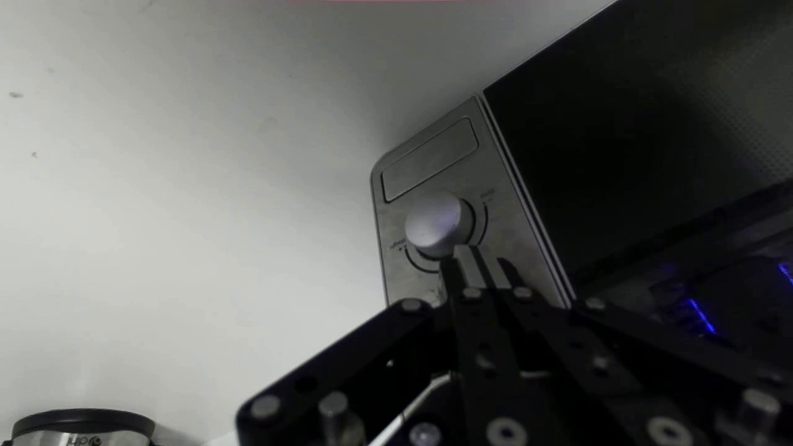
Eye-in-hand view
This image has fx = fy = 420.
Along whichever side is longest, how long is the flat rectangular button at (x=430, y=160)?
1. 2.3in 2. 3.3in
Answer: 1
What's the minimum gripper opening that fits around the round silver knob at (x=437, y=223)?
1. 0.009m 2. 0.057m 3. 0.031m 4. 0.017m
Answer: 3
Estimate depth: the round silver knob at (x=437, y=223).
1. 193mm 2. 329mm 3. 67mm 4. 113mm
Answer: 1
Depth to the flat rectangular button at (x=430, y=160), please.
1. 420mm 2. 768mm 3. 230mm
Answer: 3
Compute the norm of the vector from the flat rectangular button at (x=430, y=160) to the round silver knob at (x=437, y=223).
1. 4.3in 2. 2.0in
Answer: 2
